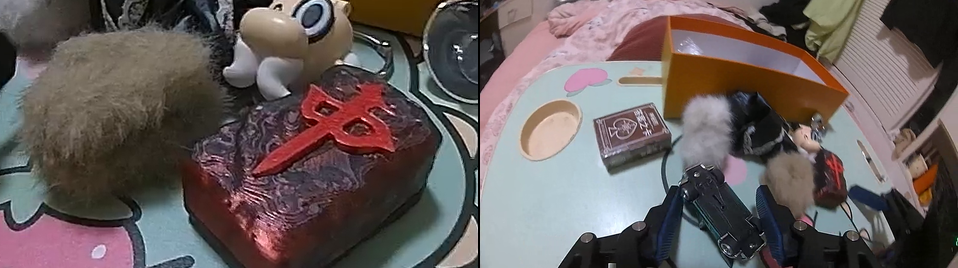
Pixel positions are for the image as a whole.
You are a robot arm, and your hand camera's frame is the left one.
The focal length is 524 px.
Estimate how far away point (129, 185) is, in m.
0.140
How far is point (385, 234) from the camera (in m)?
0.131
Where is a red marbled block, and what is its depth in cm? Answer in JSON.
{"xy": [313, 183], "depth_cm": 10.9}
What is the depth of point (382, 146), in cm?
11.4
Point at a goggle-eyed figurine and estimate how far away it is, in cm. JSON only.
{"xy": [287, 47], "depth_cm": 13.8}
